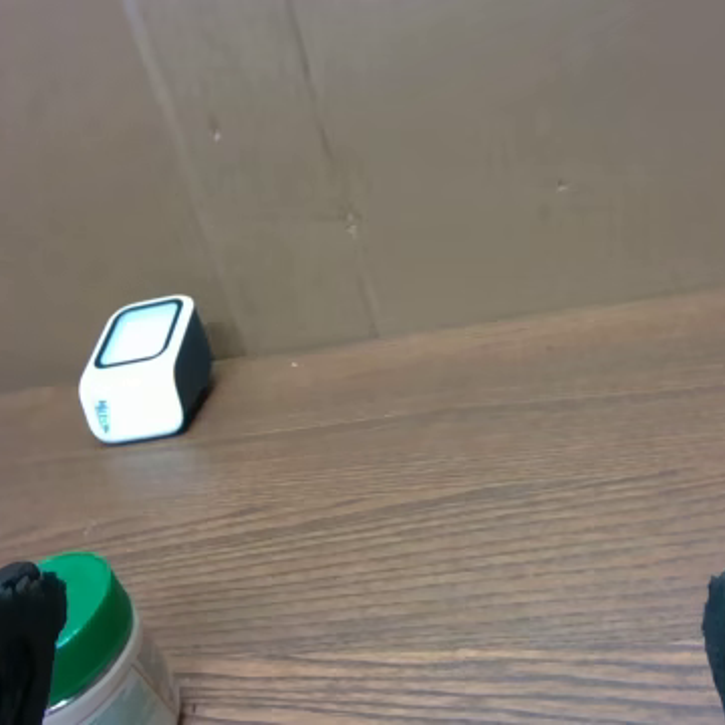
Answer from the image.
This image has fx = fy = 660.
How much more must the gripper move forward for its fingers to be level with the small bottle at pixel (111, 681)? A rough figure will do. 11 cm more.
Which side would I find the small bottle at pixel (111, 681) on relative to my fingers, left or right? Left, that's it.
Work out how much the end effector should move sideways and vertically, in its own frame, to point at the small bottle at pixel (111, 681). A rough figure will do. It's 11 cm to the left and 15 cm down in the gripper's frame.
